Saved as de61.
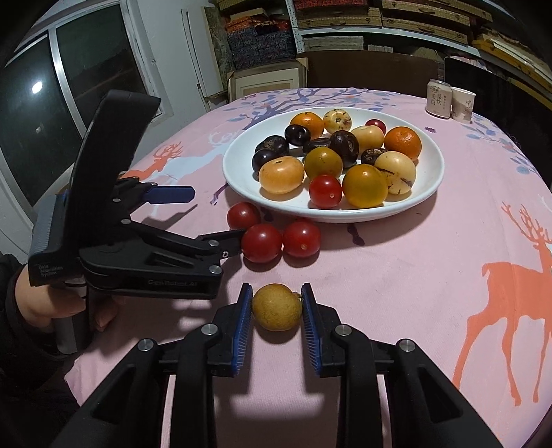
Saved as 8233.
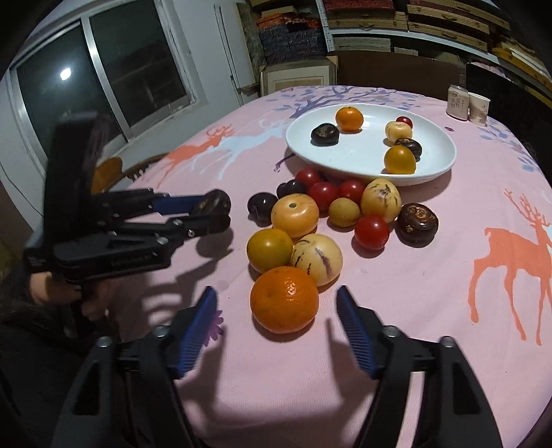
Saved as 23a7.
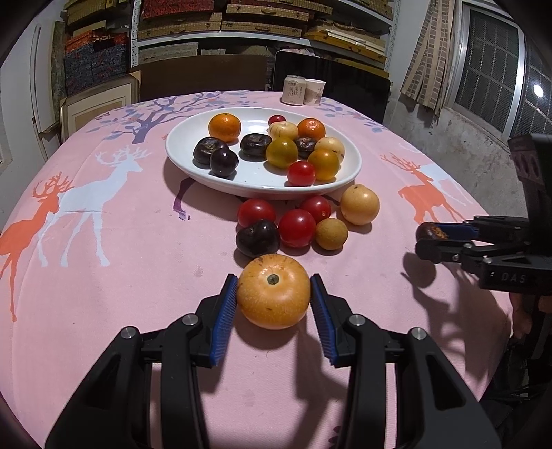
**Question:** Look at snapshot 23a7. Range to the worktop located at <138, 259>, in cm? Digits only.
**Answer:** 14

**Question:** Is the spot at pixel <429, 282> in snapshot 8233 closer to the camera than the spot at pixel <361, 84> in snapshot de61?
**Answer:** Yes

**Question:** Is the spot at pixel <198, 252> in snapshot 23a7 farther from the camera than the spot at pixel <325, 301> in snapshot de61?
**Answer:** Yes

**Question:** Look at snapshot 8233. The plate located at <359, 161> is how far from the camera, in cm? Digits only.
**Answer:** 25

